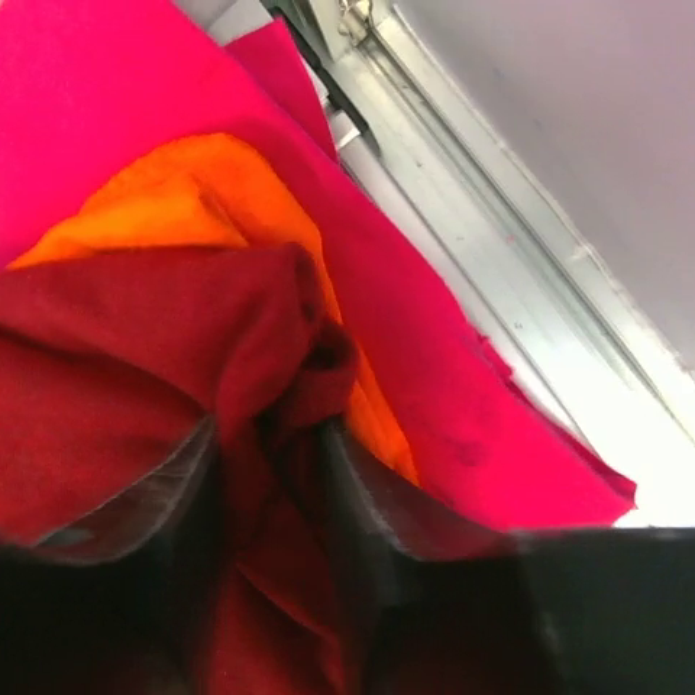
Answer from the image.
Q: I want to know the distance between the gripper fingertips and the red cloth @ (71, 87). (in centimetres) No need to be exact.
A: 13cm
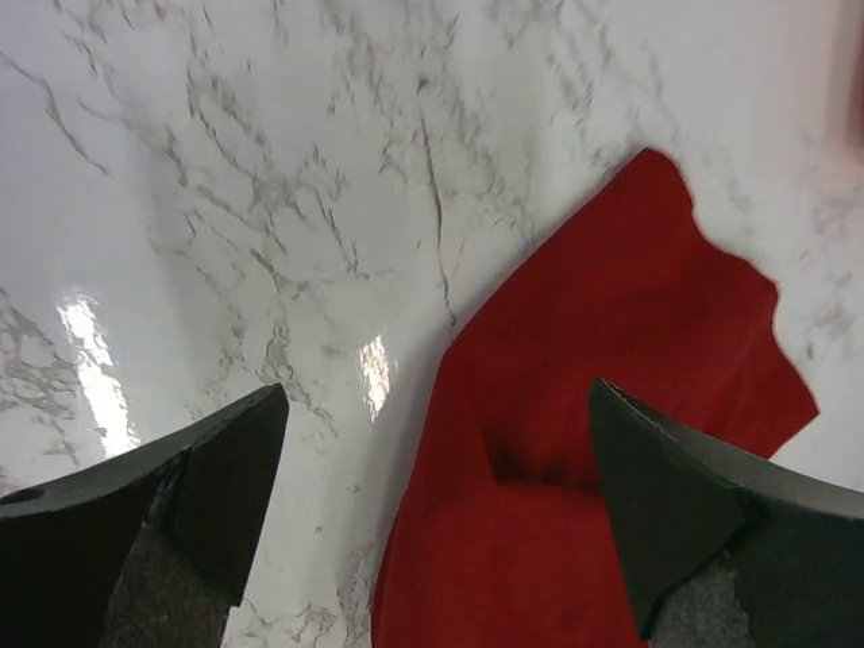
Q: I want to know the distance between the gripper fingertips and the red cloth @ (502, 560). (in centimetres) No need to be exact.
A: 11cm
